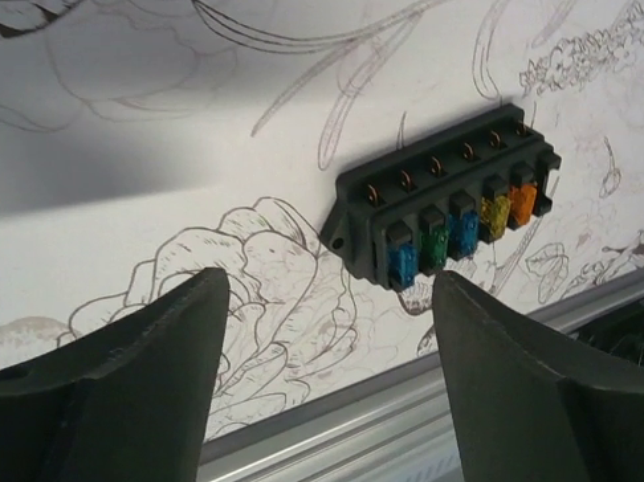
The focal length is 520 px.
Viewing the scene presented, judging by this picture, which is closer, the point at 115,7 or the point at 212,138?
the point at 115,7

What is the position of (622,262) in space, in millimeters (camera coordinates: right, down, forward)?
(234, 17, 397)

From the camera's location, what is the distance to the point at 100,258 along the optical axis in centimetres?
16.8

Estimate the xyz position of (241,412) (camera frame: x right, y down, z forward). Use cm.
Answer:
(-3.8, 8.2, 25.2)

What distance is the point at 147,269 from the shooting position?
0.180m

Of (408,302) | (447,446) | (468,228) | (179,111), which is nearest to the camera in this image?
(179,111)

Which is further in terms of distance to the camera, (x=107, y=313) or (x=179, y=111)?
(x=107, y=313)

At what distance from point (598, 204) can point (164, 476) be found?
313 mm

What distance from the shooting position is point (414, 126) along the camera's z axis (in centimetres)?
20.6

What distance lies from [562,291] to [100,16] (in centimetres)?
34.4

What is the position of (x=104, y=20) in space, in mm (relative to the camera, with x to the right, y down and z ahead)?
(-56, -57, 131)

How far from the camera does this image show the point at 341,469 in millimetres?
333

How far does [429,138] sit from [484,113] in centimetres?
3.1

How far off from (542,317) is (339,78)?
27.7cm

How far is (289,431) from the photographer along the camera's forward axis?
11.45 inches

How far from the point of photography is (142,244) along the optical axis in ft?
0.570

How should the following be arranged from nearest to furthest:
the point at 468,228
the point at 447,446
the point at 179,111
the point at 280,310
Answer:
the point at 179,111 → the point at 468,228 → the point at 280,310 → the point at 447,446

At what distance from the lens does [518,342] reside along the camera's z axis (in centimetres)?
9.0

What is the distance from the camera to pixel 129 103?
5.75 inches

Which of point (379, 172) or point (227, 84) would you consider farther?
point (379, 172)

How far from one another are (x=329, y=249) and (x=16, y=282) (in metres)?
0.110

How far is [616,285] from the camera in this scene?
1.373 feet

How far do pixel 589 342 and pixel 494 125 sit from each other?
28.1cm
